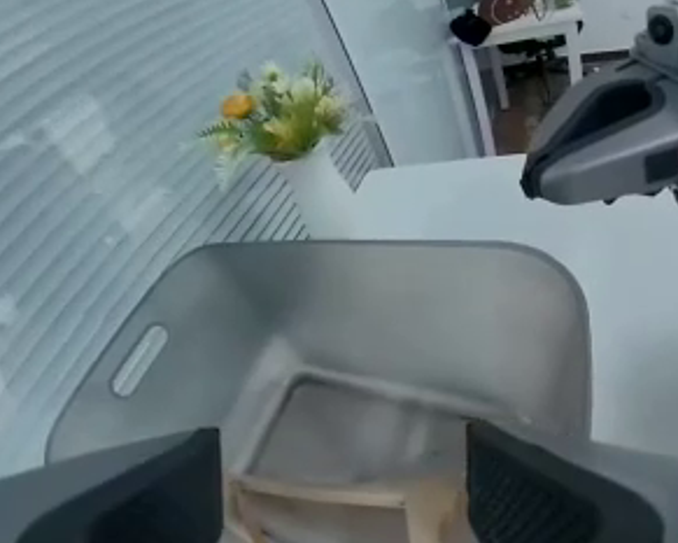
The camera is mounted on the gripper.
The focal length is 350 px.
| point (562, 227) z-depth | 470 mm |
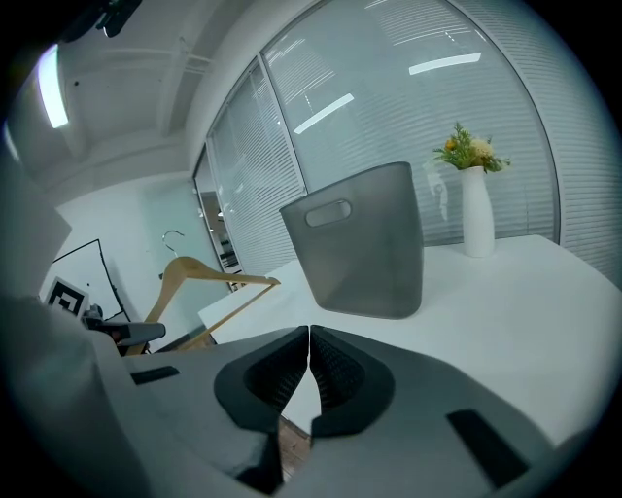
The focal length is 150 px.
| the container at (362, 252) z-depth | 211 mm |
